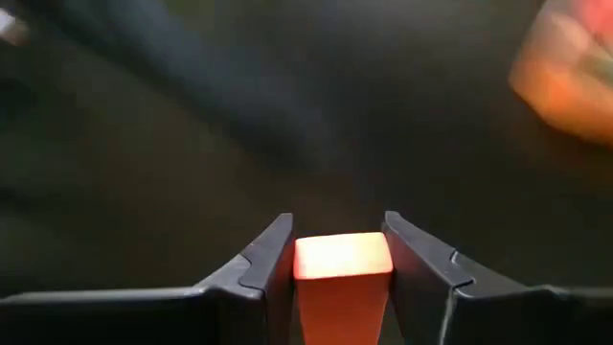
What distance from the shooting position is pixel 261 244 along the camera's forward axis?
0.260 ft

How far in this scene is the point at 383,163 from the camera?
1.130 ft

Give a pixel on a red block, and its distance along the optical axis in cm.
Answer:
[342, 273], 9.0 cm

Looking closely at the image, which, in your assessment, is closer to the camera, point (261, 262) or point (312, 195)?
point (261, 262)

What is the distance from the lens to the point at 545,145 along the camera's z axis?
0.305m

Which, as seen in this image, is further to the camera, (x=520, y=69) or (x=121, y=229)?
(x=121, y=229)

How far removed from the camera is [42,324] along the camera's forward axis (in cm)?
3.6

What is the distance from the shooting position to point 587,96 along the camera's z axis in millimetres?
256

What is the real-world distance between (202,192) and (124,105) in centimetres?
21.2

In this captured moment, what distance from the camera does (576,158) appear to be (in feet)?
0.968

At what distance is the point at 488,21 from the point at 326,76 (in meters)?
0.195

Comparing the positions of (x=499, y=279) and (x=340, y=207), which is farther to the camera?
(x=340, y=207)

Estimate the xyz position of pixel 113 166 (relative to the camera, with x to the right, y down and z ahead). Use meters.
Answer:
(-0.290, -0.010, 0.450)

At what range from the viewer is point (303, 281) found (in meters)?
0.090

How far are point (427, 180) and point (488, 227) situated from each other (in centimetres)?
7.2

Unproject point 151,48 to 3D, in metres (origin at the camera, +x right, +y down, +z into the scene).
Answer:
(-0.256, -0.200, 0.494)

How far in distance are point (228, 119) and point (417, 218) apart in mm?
267

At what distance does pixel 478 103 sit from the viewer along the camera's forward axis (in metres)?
0.333
